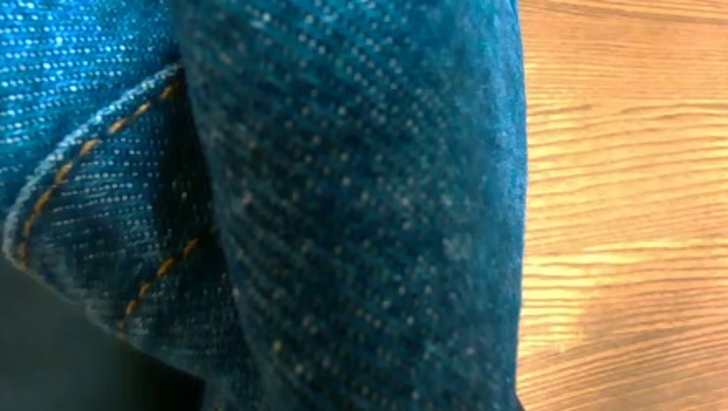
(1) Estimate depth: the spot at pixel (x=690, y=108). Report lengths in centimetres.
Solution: 46.6
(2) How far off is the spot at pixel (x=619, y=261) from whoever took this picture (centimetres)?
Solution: 42.9
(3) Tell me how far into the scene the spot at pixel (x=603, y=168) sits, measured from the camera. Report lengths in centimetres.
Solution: 43.5
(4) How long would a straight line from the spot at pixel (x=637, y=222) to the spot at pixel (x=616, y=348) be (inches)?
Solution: 4.1
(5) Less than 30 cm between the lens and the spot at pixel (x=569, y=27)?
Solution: no
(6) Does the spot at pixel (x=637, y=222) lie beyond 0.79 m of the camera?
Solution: no
